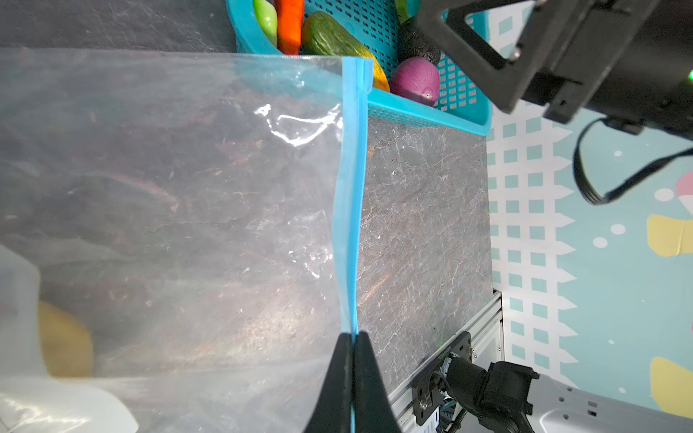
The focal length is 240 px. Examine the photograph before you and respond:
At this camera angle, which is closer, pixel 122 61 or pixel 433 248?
pixel 122 61

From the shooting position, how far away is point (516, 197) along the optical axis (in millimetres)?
609

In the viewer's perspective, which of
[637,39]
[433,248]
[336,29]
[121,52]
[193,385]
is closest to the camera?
[637,39]

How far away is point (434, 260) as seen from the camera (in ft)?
1.444

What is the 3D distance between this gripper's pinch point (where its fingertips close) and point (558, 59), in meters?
0.160

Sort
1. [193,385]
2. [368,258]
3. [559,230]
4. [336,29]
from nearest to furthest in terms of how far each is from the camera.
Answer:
[193,385]
[336,29]
[368,258]
[559,230]

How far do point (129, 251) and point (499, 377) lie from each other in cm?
47.5

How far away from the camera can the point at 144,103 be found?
17.9cm

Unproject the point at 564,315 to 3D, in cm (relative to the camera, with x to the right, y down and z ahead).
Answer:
(49.4, 23.0, 56.1)

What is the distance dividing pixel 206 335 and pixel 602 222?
27.96 inches

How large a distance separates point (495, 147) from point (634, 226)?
301 millimetres

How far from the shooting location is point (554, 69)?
0.122m

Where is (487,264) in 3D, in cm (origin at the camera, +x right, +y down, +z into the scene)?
(34.1, 13.0, 60.5)

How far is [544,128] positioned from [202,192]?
69.1 centimetres

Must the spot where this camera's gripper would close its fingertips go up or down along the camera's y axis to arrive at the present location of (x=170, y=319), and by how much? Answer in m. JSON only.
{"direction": "down", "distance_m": 0.029}

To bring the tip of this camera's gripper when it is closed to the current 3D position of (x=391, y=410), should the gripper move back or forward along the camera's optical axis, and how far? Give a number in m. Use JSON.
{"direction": "back", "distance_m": 0.032}

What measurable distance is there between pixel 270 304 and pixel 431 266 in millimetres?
295

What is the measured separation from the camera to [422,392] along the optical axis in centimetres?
39.4

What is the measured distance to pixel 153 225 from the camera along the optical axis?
0.182 meters

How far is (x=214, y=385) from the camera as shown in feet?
0.678

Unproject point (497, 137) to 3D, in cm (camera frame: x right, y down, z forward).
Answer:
(37.9, -17.3, 63.1)

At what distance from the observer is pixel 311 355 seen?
270mm

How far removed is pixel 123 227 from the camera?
0.561ft

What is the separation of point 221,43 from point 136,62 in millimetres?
67

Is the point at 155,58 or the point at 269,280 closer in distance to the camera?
the point at 155,58

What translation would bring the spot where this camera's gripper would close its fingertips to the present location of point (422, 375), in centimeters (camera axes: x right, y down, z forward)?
(11.9, 20.7, 30.8)

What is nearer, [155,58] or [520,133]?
[155,58]
